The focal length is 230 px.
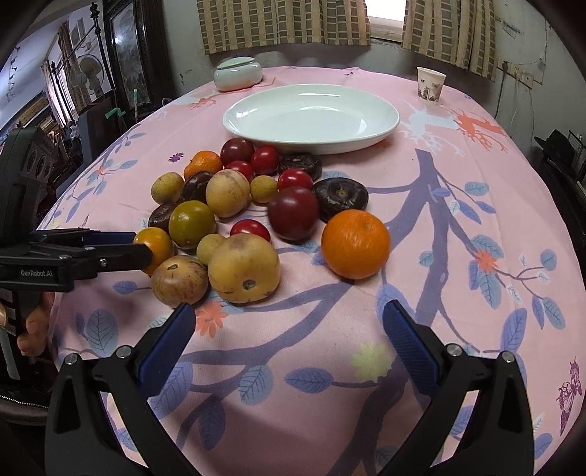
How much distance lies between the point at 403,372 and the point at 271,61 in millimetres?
1385

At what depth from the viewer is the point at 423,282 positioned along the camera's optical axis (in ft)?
0.467

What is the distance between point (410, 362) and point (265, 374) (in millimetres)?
81

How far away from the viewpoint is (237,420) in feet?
0.309

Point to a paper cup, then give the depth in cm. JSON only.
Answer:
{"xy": [430, 84], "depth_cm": 33.7}

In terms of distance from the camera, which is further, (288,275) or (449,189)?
(449,189)

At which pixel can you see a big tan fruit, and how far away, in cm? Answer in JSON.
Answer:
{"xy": [243, 269], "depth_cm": 12.5}

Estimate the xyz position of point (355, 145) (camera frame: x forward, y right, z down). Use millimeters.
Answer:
(216, 69, -99)

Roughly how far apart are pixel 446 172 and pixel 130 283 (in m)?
0.361

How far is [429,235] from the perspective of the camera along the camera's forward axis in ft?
0.553

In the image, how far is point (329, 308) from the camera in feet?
0.457

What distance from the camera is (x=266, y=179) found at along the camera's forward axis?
197 mm

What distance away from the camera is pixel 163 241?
0.513 ft

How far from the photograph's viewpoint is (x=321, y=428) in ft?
0.301

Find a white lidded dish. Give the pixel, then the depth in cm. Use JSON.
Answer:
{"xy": [238, 73], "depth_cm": 46.4}

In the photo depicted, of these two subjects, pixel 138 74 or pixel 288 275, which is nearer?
pixel 288 275

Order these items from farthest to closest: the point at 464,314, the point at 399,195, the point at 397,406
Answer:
the point at 399,195 > the point at 464,314 > the point at 397,406

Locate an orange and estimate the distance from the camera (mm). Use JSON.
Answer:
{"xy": [355, 243], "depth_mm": 132}

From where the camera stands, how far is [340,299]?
14.2 cm

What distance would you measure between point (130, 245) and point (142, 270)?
0.098 ft

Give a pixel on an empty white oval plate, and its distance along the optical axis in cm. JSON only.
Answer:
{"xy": [311, 113], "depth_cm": 32.4}

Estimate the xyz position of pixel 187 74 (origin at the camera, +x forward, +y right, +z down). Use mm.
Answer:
(1135, -716, -1151)
